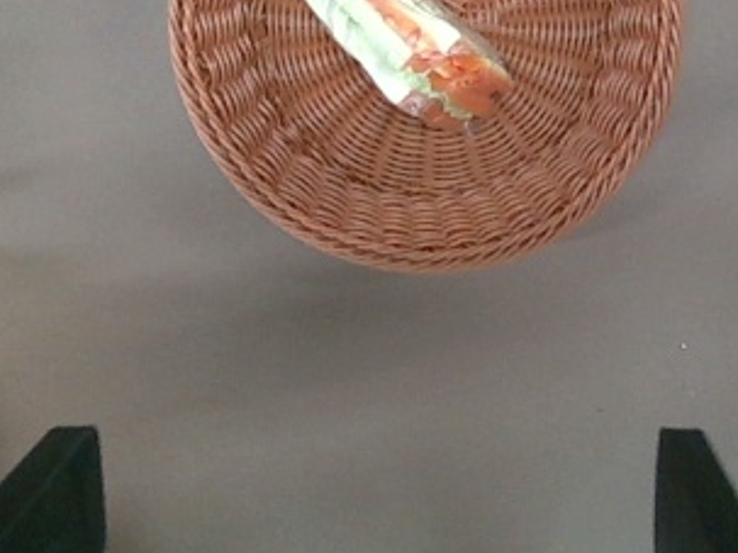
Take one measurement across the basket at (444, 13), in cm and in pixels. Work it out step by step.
Actual size ≈ 28.8 cm
Opposite edges: (171, 13), (680, 13)
Size in the image = 680 - 171 = 509 px
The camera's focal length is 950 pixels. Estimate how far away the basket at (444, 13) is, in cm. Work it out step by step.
Distance from the camera = focal length × actual size / size in the image = 950 × 28.8 / 509 = 53.8 cm
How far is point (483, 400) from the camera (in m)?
0.648
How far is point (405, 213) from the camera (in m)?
0.589
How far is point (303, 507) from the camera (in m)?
0.664
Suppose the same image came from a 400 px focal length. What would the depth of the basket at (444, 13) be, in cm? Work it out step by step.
Distance from the camera = focal length × actual size / size in the image = 400 × 28.8 / 509 = 22.6 cm
